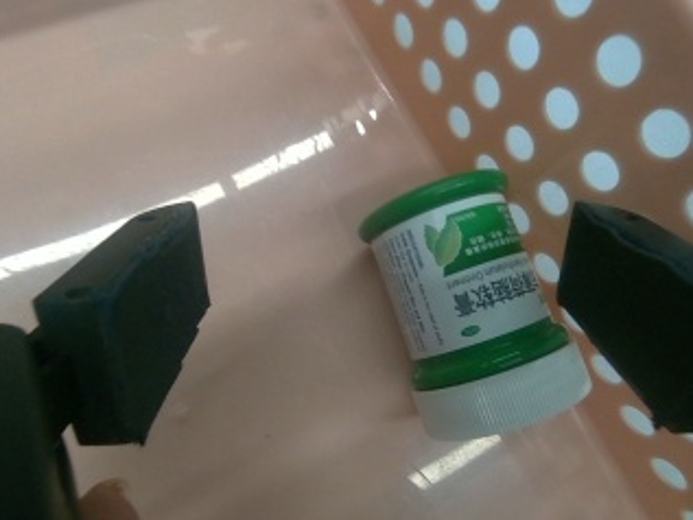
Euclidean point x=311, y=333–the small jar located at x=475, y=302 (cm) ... 4.9
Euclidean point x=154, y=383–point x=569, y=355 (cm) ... 8.2
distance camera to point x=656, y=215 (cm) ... 8.7
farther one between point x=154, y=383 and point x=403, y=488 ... point x=403, y=488
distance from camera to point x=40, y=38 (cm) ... 13.4
